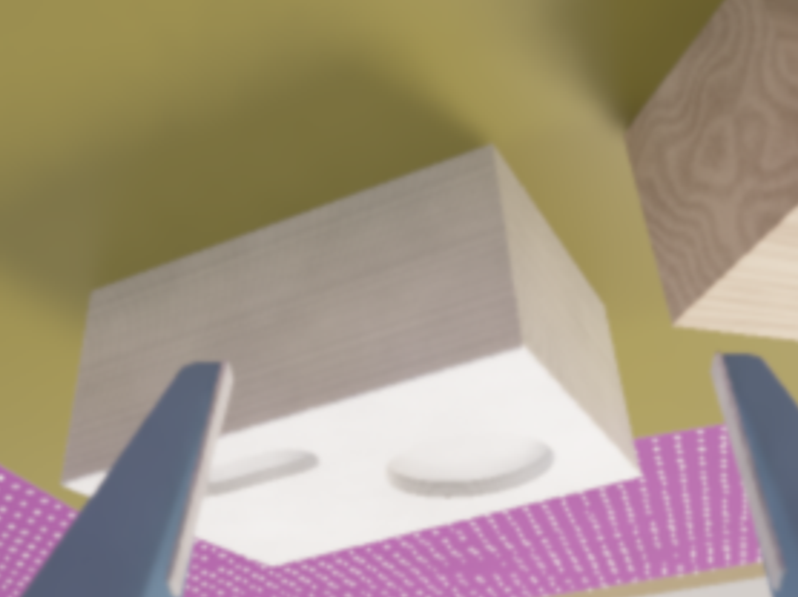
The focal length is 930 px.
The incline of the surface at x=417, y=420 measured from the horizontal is 0°.
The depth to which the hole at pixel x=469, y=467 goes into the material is 5 millimetres.
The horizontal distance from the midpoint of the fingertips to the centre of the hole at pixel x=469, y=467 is 96 millimetres.
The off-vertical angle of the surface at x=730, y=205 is 0°.
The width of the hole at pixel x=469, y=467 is 42 millimetres.
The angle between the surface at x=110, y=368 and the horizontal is 90°.
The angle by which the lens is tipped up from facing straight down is 59°.
